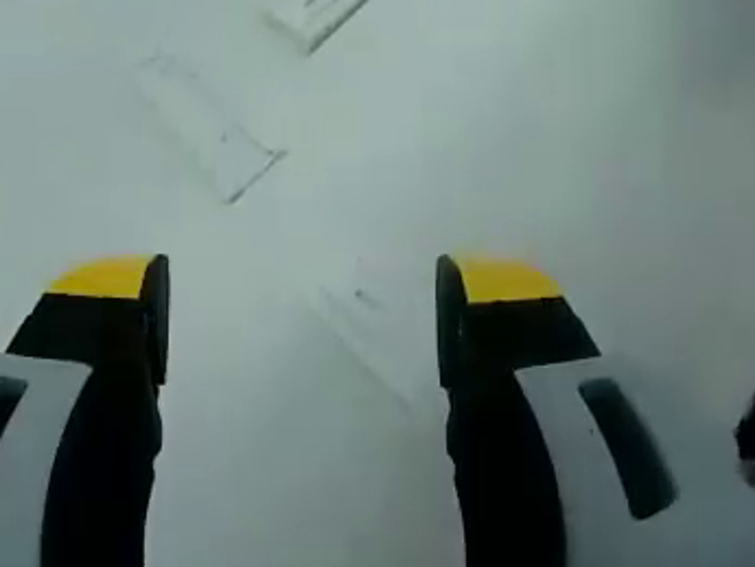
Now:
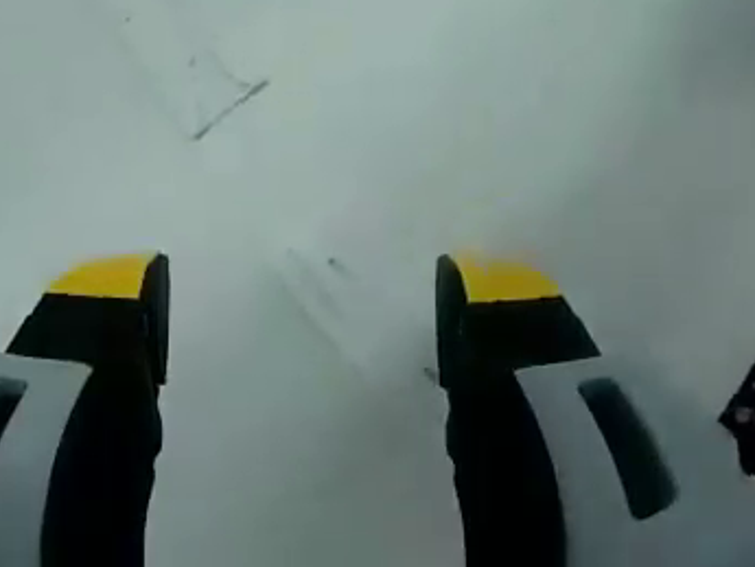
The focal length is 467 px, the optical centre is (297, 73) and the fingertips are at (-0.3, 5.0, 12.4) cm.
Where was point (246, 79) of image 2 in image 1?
[271, 148]
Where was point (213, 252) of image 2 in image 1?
[250, 293]
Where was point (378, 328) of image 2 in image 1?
[417, 359]
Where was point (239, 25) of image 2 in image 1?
[262, 103]
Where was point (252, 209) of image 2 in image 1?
[284, 255]
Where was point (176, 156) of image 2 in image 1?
[212, 217]
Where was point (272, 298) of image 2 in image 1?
[308, 331]
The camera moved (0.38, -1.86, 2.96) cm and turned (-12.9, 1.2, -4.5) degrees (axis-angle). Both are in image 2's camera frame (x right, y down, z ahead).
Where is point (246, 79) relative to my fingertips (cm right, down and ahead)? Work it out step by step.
In image 1: (271, 148)
Lens distortion: small
Corrected for the turn = (271, 148) rotated by (12.9, -1.2, 4.5) degrees = (260, 40)
Parallax in y = 40 − 79 = -39 px
Pixels from centre = 40 − 73 = -33 px
Depth = (focal length × move down − pixels from centre × move ahead) ÷ parallax = (467 × (-1.86) − (-33) × 2.96) ÷ (-39) = (-868.62 − (-97.68)) ÷ (-39) = -770.94 ÷ (-39) = 19.8 cm
Right of the camera = (x − centre x) × depth ÷ focal length = (246 − 297) × 19.8 ÷ 467 = -2.2 cm
Down from the camera = (y − centre y) × depth ÷ focal length = (79 − 73) × 19.8 ÷ 467 = 0.3 cm
Offset = (right, down, depth) − fingertips = (-2.2, 0.3, 19.8) − (-0.3, 5.0, 12.4) = (-1.9, -4.7, 7.4) cm
Is that point where the fingertips would close? no
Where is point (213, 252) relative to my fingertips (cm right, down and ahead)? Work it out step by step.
In image 1: (250, 293)
Lens distortion: too large to triangulate
Estimated depth ≈ 17.9 cm
Right of the camera ≈ -3.4 cm
Down from the camera ≈ 7.3 cm
Offset = (right, down, depth) − fingertips = (-3.4, 7.3, 17.9) − (-0.3, 5.0, 12.4) = (-3.1, 2.3, 5.5) cm
Is that point where the fingertips would close? no
